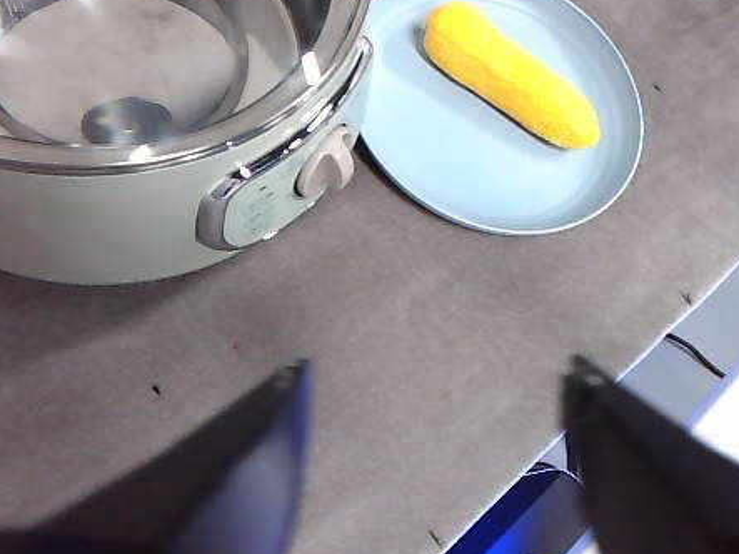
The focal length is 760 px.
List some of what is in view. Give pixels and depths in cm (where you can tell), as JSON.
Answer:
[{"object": "glass lid", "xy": [227, 14]}, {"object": "light-blue plate", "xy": [579, 179], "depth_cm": 48.1}, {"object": "yellow corn", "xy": [509, 74], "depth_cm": 46.8}, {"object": "sage-green steamer", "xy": [94, 221], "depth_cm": 32.6}]

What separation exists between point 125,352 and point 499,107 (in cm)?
26.9

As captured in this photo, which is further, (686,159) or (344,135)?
(686,159)

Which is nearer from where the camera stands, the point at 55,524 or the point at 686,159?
the point at 55,524

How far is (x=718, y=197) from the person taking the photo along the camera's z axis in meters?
0.50

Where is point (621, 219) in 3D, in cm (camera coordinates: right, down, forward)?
(16.4, -3.7, 48.1)

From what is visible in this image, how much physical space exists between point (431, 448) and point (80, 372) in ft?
0.60

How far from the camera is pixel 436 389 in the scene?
422 mm

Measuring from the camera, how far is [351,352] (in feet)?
1.38

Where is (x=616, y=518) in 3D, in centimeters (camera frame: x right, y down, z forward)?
(4.0, 3.9, 12.4)

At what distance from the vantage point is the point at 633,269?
0.47 metres

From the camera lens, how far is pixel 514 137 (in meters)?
0.48

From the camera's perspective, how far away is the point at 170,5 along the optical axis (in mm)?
432

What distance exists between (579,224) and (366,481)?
208 millimetres

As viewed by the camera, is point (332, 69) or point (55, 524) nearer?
point (55, 524)

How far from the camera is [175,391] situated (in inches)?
15.73

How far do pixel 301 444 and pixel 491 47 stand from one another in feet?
1.20

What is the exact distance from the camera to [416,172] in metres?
0.46
